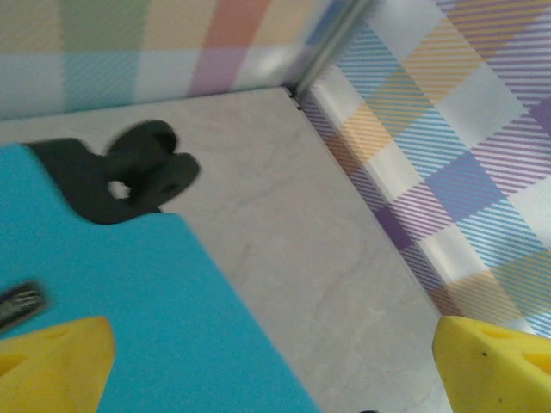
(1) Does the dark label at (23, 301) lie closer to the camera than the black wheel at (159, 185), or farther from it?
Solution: Closer.
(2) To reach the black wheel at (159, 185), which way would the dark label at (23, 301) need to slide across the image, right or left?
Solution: Right.
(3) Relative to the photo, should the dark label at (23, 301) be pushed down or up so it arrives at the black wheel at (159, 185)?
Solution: Up.
